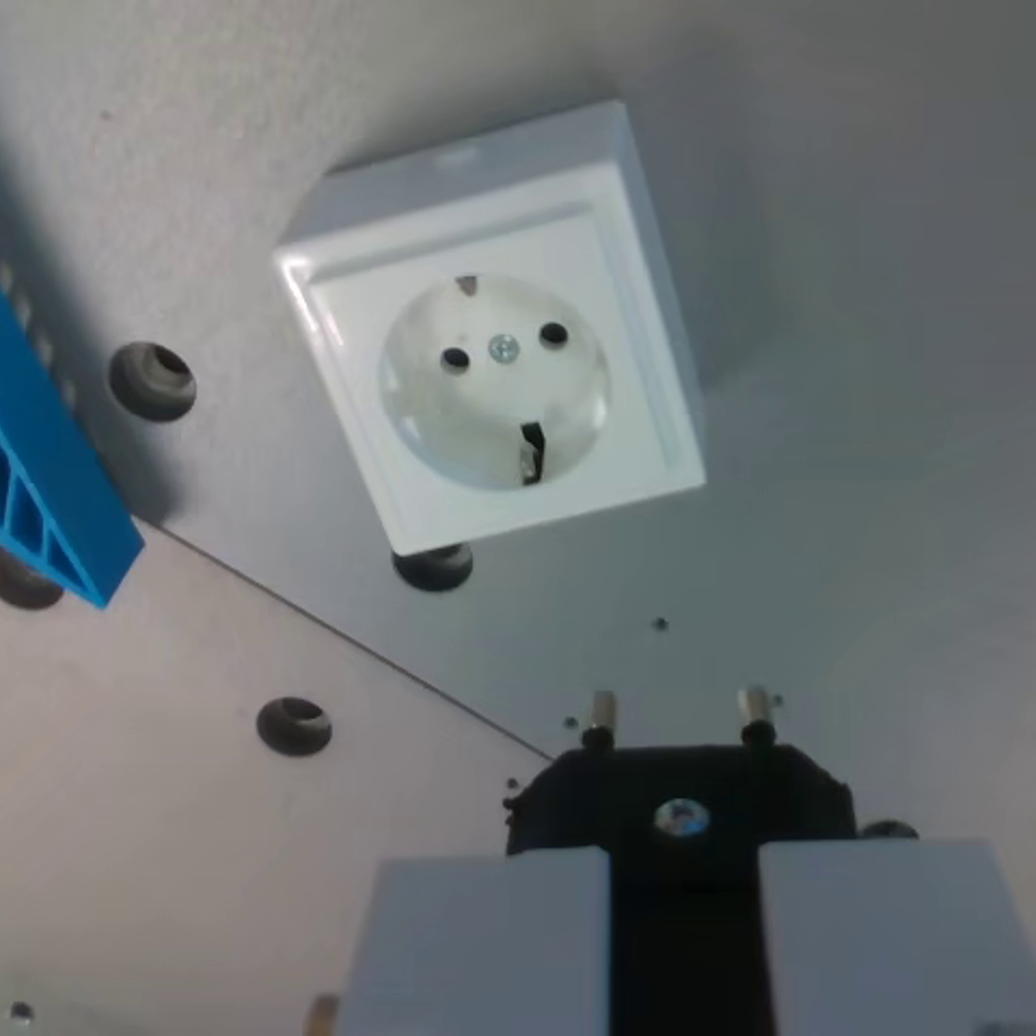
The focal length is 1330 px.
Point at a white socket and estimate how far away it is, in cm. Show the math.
Position in the image: (482, 290)
Opposite edges: (441, 149), (539, 520)
Span in the image = √((539 − 441)² + (520 − 149)²) = 384 px
Real span ≈ 7.1 cm
Distance from the camera = focal length × real span ÷ span in the image = 1330 × 7.1 ÷ 384 = 24.6 cm
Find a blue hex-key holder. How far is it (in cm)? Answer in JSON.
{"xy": [35, 491], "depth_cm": 25.6}
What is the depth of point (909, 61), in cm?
25.0
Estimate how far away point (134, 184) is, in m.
0.26
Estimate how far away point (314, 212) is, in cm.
23.6
